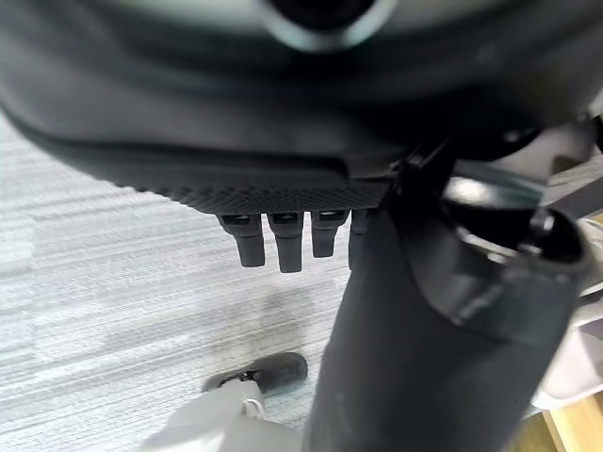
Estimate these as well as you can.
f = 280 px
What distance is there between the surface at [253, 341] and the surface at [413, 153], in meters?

It's about 0.535 m.

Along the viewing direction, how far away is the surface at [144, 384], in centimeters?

Somewhere near 49.3 cm.

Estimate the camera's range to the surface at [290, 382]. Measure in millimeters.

Maybe 529 mm.

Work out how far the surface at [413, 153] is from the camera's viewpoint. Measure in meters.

0.061 m, roughly.

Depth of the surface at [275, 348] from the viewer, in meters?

Roughly 0.539 m.

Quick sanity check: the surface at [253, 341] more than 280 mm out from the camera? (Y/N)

Y

